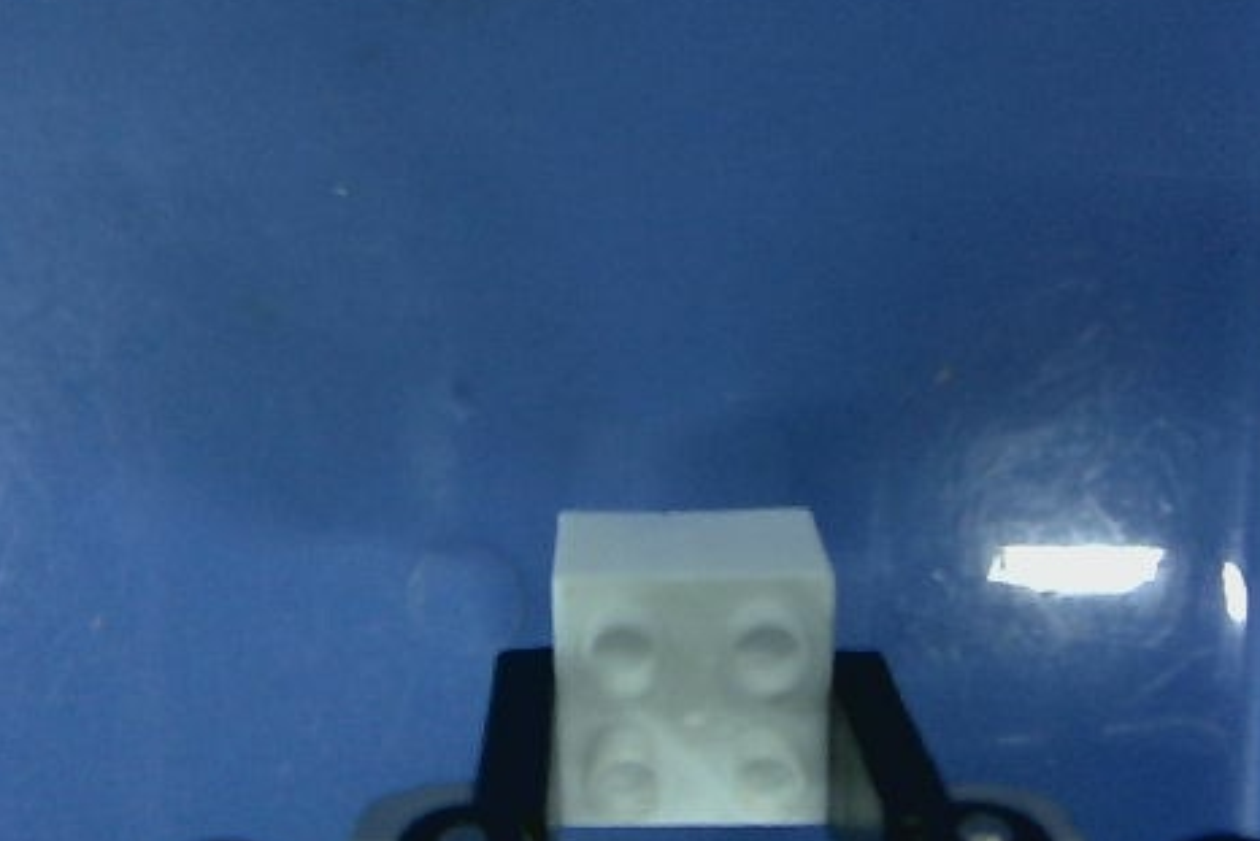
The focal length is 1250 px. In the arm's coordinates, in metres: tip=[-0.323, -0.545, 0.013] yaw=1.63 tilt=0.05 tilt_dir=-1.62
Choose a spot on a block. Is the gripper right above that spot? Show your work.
Block: pixel (690, 612)
Where the gripper would land: (699, 656)
Offset right in the image ≈ -0.002 m
Offset up in the image ≈ 0.022 m
Image right, in the arm's axes = (cos(yaw), sin(yaw)) = (cos(1.63), sin(1.63)) = (-0.059, 0.998)
Image up, in the arm's axes = (-sin(yaw), cos(yaw)) = (-0.998, -0.059)
Move = offset right · image right + offset up · image up = -0.002 · (-0.059, 0.998) + 0.022 · (-0.998, -0.059) = (-0.022, -0.003) m
Target = tip + move = (-0.323, -0.545) + (-0.022, -0.003) = (-0.345, -0.548) m
Distance to move = √((-0.022)² + (-0.003)²) = 0.022 m
Lined up (within 0.02 m)? 0.022 ≥ 0.02, so no
